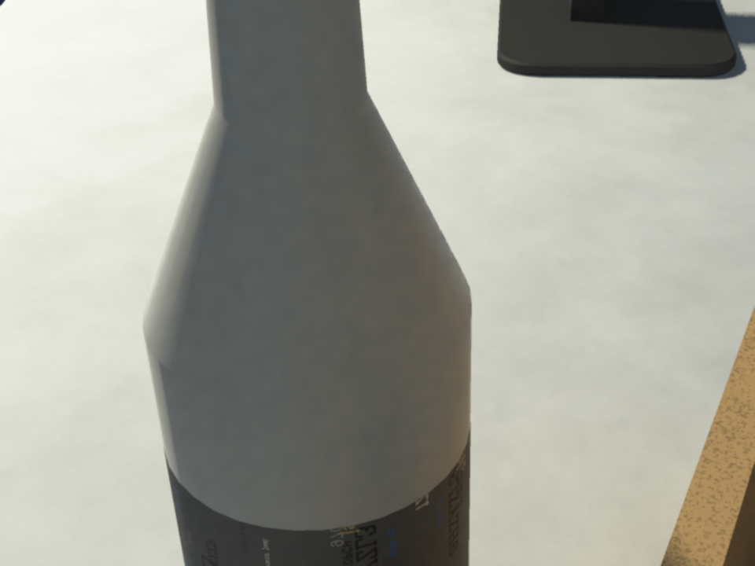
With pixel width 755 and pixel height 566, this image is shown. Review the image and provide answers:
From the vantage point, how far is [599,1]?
0.877m

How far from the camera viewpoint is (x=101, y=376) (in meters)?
0.553

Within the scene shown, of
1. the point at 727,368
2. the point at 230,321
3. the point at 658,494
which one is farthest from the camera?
the point at 727,368

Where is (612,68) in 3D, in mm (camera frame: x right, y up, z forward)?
(165, 151, 819)

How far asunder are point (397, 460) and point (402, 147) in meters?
0.505

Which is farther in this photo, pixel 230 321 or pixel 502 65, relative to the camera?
pixel 502 65

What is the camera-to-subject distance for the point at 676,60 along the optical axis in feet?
2.683

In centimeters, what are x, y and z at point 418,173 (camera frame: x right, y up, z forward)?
(2.5, 6.7, 71.3)

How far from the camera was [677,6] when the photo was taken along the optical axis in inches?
35.67

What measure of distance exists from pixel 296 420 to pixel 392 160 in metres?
0.058

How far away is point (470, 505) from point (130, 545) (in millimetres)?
137

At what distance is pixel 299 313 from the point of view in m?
0.235

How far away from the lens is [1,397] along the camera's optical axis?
1.780 feet

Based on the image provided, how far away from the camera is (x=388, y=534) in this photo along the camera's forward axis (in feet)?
0.867

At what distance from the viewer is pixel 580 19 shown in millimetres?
886

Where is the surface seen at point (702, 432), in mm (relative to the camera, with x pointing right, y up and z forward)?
(141, -65, 505)

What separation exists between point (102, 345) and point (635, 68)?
438 millimetres

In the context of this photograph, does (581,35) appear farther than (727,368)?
Yes

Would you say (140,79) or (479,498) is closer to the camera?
(479,498)

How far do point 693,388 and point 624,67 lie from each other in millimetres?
351

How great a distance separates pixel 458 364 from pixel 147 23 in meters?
0.751

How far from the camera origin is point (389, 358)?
24.1 cm

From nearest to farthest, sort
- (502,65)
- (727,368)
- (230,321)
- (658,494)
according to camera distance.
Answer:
1. (230,321)
2. (658,494)
3. (727,368)
4. (502,65)
